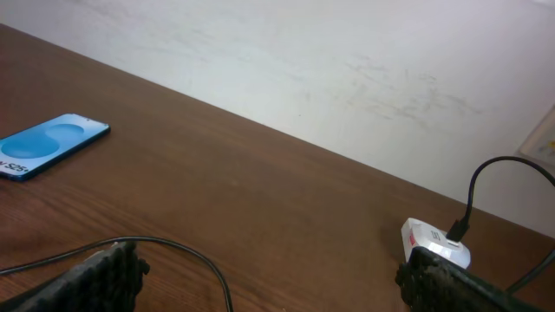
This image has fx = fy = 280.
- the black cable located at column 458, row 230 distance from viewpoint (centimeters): 34.4
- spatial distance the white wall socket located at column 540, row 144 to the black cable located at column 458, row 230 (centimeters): 33.4
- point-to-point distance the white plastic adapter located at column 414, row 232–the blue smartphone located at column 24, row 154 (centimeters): 49.0
